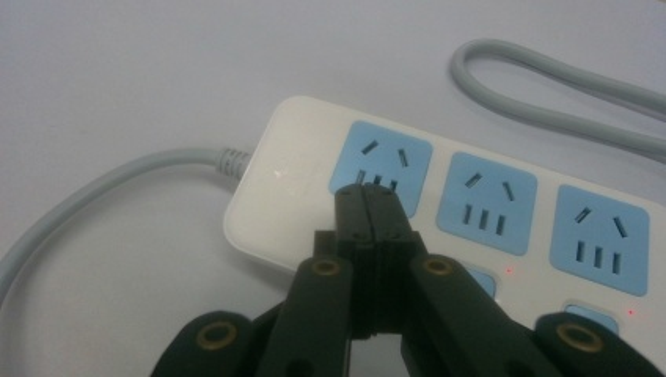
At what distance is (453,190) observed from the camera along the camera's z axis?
13.0 cm

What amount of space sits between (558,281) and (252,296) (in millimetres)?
117

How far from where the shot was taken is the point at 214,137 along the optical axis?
171mm

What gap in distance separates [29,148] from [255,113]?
11.3 centimetres

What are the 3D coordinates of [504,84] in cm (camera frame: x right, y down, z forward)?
(9.3, -5.6, 18.2)

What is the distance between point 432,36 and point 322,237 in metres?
0.155

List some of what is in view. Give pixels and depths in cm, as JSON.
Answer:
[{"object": "white power strip", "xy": [300, 179], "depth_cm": 13.2}]

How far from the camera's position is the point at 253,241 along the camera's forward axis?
0.124 metres

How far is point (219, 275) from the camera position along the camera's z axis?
148mm

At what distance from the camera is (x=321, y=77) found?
0.601ft

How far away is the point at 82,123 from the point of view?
0.568ft

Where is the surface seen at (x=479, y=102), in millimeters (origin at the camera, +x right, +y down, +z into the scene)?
(77, -45, 178)

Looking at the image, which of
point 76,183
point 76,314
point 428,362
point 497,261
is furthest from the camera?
point 76,183

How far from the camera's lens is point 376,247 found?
7.7 cm

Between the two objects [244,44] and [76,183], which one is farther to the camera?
[244,44]

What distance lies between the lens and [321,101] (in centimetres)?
14.5

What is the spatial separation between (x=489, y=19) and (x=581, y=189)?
0.392 feet

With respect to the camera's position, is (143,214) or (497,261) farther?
(143,214)
